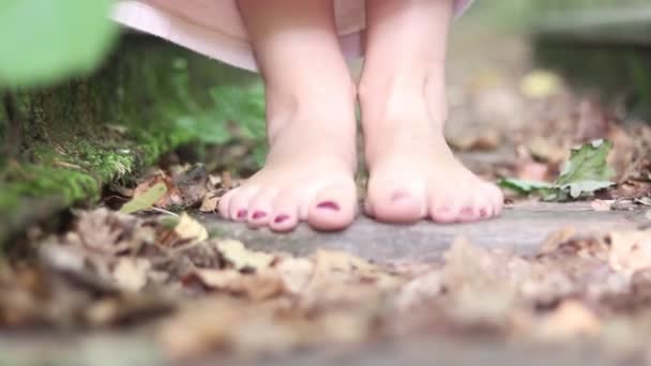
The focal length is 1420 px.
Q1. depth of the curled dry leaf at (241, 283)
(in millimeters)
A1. 757 mm

